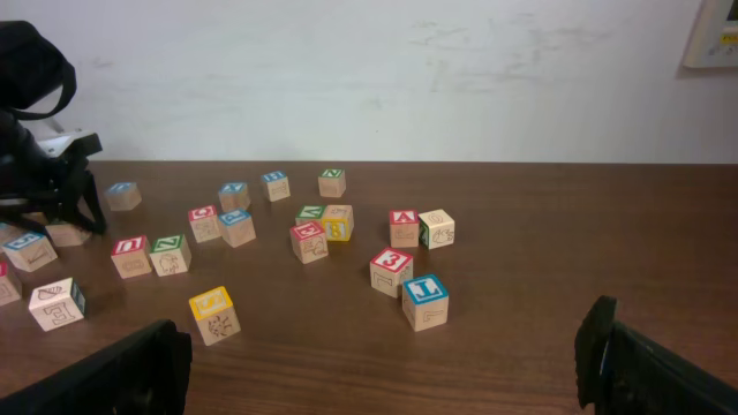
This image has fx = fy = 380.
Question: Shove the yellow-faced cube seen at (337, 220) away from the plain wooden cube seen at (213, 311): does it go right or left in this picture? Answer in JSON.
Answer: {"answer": "right"}

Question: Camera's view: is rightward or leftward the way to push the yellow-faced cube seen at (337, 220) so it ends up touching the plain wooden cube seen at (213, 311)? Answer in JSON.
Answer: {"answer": "leftward"}

